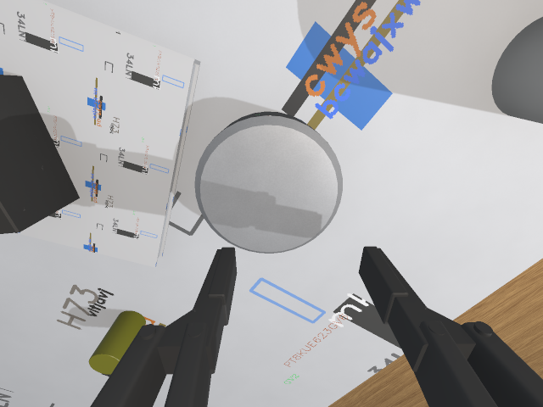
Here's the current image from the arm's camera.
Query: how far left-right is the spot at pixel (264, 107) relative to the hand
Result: 0.7 in to the left
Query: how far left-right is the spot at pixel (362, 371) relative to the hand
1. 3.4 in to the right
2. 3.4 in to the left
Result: 1
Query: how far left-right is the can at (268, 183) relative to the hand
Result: 0.6 in to the left
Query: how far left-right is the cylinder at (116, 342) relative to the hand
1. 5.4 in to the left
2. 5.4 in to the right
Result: 1
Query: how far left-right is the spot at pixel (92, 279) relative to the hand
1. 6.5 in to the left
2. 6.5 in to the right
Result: 1
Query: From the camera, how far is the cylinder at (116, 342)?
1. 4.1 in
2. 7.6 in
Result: 2
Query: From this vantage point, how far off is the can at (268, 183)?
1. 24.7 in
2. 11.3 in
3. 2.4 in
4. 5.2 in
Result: 4
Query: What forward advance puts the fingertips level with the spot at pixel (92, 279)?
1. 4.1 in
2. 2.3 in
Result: 2
